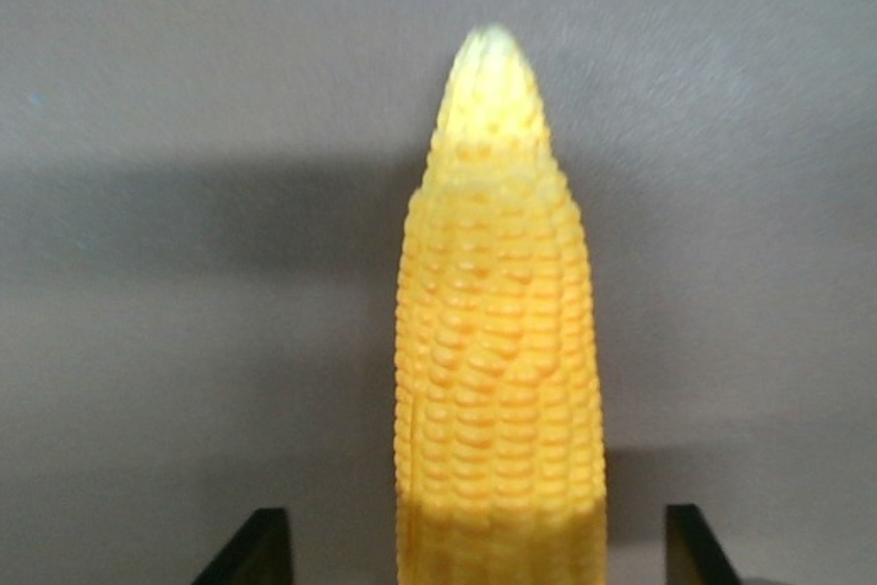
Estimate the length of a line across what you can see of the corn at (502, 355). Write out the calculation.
Real span: about 4.2 cm
Endpoints: (395, 358), (593, 354)
Span in the image = sqrt((593 - 395)^2 + (358 - 354)^2) = 198 px
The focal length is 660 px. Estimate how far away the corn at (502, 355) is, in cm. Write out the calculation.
Depth = focal length * real span / span in the image = 660 * 4.2 / 198 = 14.0 cm
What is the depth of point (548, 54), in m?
0.150
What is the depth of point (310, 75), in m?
0.149
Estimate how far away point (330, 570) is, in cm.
17.3
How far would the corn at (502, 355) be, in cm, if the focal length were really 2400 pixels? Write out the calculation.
Depth = focal length * real span / span in the image = 2400 * 4.2 / 198 = 50.9 cm
